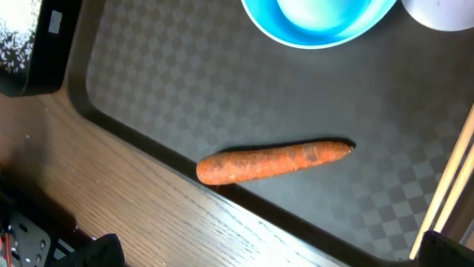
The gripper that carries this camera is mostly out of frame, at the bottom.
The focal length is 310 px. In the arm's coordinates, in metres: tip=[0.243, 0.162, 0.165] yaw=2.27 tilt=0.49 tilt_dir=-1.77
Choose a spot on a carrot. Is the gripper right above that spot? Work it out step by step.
Carrot: at (227, 167)
Where the gripper would land: (329, 179)
Error right in the image ≈ -0.082 m
Error up in the image ≈ 0.010 m
Image right, in the arm's axes = (cos(yaw), sin(yaw)) = (cos(2.27), sin(2.27)) = (-0.644, 0.765)
Image up, in the arm's axes = (-sin(yaw), cos(yaw)) = (-0.765, -0.644)
Move = error right · image right + error up · image up = -0.082 · (-0.644, 0.765) + 0.010 · (-0.765, -0.644) = (0.045, -0.069) m
Target = tip + move = (0.243, 0.162) + (0.045, -0.069) = (0.288, 0.093) m
Length of the move = √(0.045² + (-0.069)²) = 0.082 m
Lined up (within 0.02 m)? 0.082 ≥ 0.02, so no
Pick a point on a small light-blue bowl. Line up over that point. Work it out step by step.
Small light-blue bowl: at (259, 1)
Where the gripper would land: (329, 179)
Error right in the image ≈ -0.050 m
Error up in the image ≈ 0.138 m
Image right, in the arm's axes = (cos(yaw), sin(yaw)) = (cos(2.27), sin(2.27)) = (-0.644, 0.765)
Image up, in the arm's axes = (-sin(yaw), cos(yaw)) = (-0.765, -0.644)
Move = error right · image right + error up · image up = -0.050 · (-0.644, 0.765) + 0.138 · (-0.765, -0.644) = (-0.073, -0.127) m
Target = tip + move = (0.243, 0.162) + (-0.073, -0.127) = (0.170, 0.035) m
Length of the move = √((-0.073)² + (-0.127)²) = 0.146 m
Lined up before moving (within 0.02 m)? 0.146 ≥ 0.02, so no
